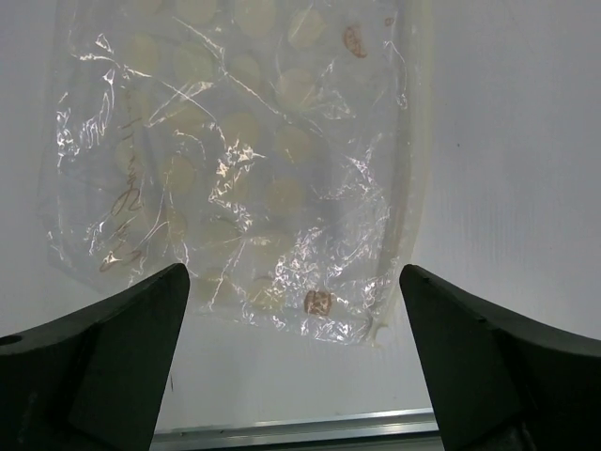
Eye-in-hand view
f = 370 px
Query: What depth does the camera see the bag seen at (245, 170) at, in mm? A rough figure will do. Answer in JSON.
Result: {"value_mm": 281}
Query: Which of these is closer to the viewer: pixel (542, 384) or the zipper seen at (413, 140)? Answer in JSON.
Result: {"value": "pixel (542, 384)"}
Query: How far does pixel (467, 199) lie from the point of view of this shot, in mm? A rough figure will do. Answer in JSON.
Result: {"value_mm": 283}
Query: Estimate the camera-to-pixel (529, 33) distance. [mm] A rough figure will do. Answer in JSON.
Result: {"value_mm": 267}
